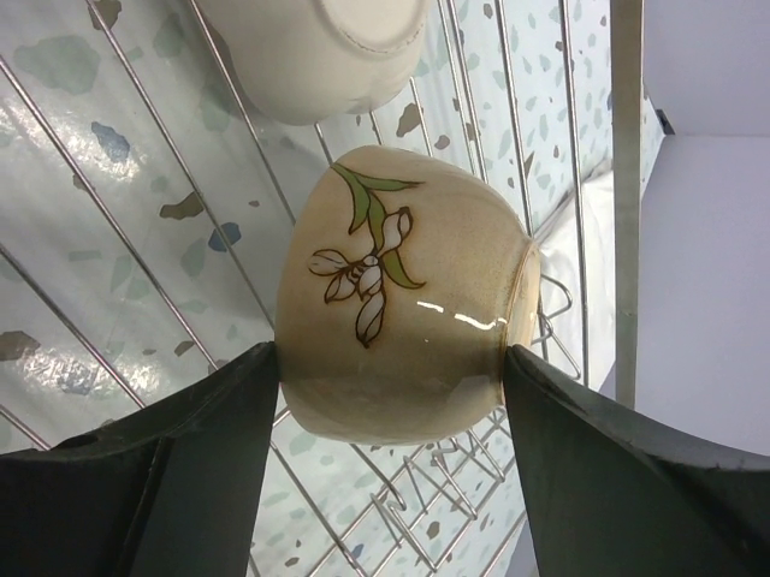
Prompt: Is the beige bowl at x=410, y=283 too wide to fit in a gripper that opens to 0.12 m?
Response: no

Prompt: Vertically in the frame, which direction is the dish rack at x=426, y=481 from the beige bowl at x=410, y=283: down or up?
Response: down

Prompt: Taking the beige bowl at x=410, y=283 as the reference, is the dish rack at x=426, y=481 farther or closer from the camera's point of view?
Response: farther

